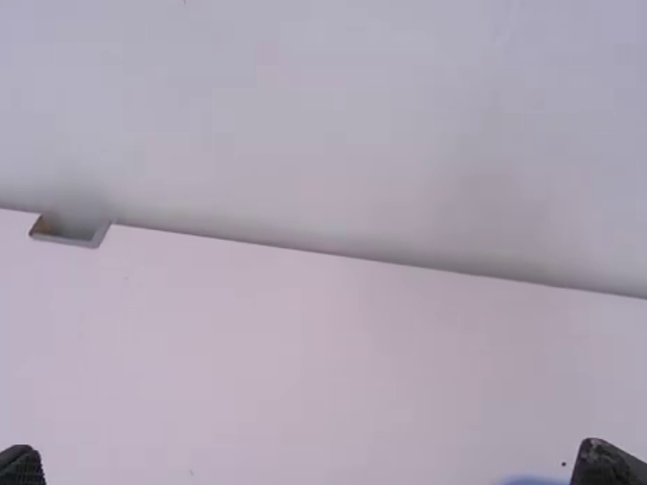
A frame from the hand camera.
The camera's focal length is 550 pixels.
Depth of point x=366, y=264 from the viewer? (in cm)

48.1 centimeters from the camera.

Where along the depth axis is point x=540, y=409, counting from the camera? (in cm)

Roughly 39.6 centimeters.

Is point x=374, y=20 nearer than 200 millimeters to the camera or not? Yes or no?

No.

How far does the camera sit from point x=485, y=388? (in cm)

Estimated at 40.4 centimeters.

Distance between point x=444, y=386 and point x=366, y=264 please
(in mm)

Around 129 millimeters, point to point.

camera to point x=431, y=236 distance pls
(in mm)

Maybe 483 millimeters.

